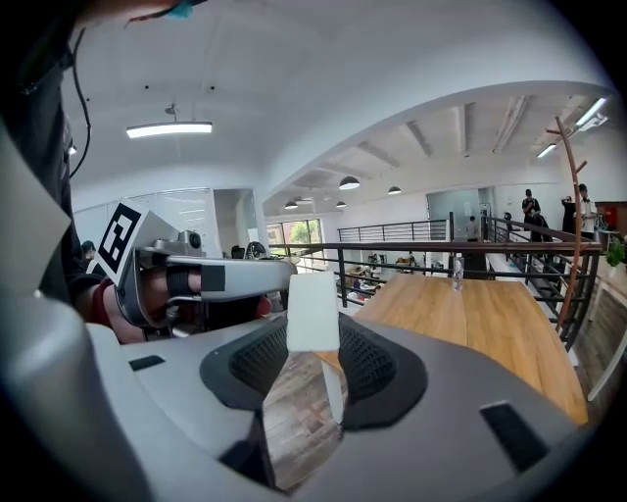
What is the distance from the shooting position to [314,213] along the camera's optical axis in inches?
248.39

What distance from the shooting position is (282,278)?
112 mm

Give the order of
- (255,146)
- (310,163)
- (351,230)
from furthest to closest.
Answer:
(351,230) → (255,146) → (310,163)

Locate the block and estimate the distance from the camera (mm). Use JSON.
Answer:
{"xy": [313, 312], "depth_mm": 99}

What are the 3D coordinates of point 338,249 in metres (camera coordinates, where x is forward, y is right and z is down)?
(1.798, 0.278, 0.027)

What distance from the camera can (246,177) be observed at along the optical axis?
276.1 centimetres

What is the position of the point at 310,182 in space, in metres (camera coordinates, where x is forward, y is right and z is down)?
(5.730, -0.232, -2.619)

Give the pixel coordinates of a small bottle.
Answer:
(457,273)

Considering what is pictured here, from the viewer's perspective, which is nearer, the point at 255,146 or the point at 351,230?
the point at 255,146

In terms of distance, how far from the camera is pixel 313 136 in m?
1.68

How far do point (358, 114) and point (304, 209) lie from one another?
5026mm

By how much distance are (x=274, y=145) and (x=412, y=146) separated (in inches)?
172.07

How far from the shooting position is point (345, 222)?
24.237ft

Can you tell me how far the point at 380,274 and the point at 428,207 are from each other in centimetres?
344.7

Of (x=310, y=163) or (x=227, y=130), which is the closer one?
(x=310, y=163)

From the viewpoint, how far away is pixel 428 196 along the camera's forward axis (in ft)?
16.52

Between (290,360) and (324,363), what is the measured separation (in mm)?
974

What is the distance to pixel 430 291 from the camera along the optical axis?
0.75 m

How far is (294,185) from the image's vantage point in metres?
5.57
